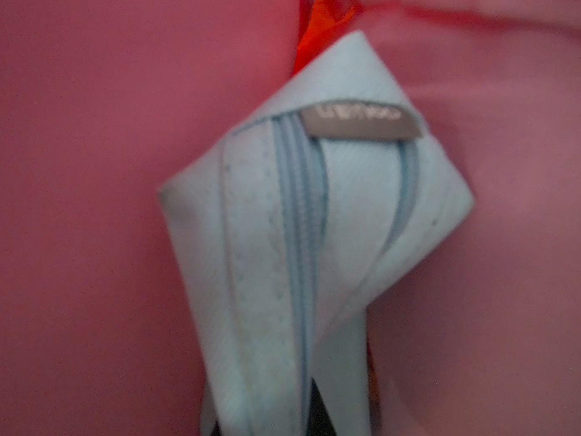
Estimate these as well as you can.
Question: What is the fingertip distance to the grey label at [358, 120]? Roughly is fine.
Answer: 8 centimetres

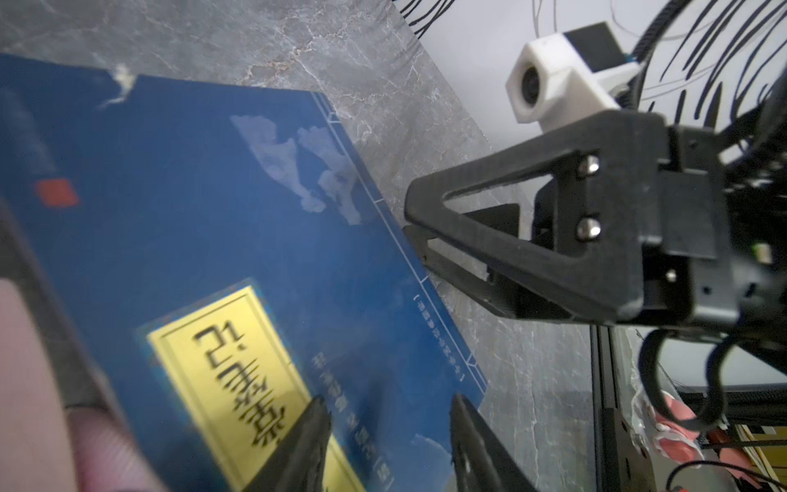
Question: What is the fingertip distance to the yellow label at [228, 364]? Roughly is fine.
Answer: 5 centimetres

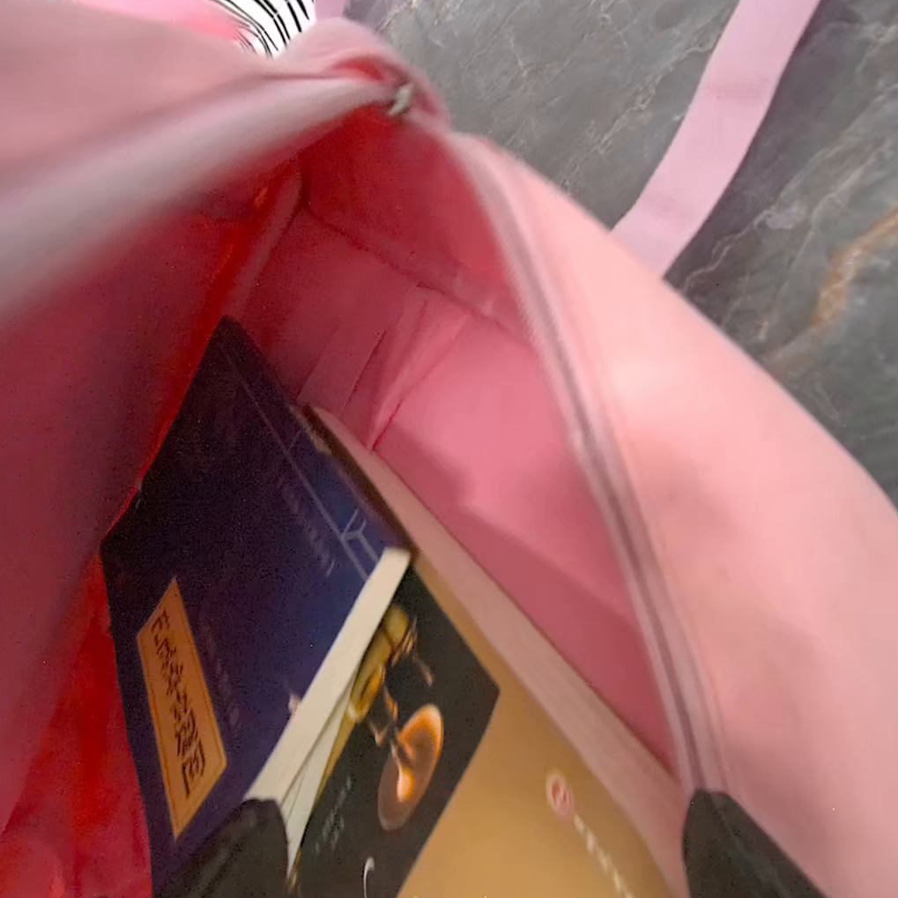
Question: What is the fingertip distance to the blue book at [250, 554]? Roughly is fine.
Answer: 11 centimetres

